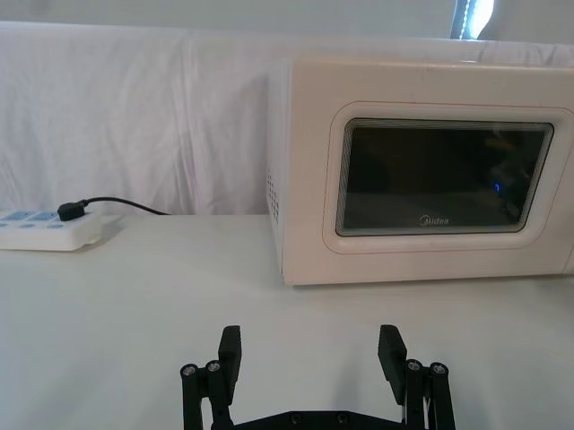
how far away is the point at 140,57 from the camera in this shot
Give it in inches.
Its depth is about 23.1 in.
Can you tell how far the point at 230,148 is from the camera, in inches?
Around 25.7 in.
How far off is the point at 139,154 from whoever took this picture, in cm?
63.7 cm, roughly.
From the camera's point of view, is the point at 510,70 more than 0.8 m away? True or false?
False
